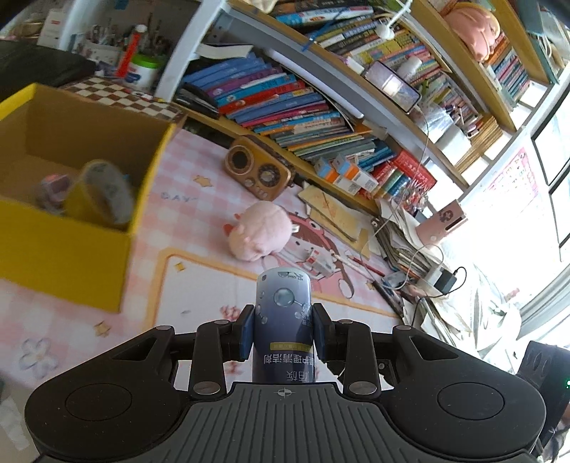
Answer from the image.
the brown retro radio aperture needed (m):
0.09
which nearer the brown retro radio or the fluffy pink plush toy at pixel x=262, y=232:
fluffy pink plush toy
